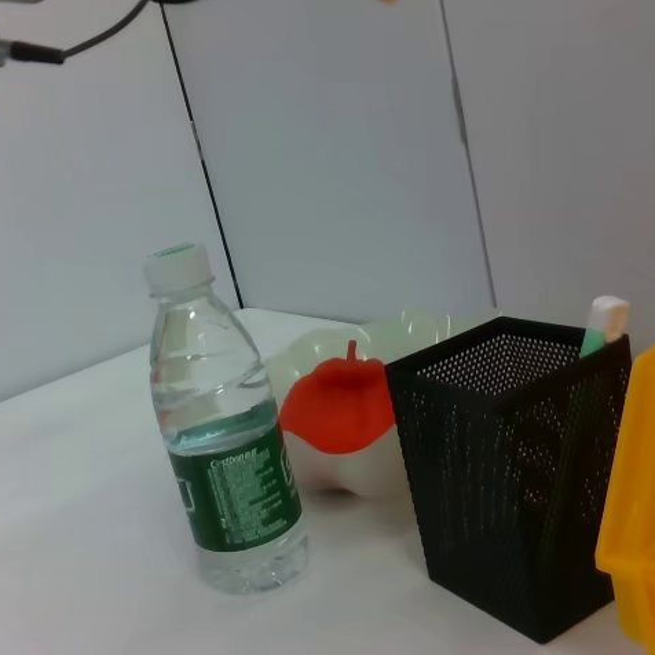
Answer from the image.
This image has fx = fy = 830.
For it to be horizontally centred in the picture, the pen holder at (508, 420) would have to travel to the left.
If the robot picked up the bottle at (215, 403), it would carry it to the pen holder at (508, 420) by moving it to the right in the frame.
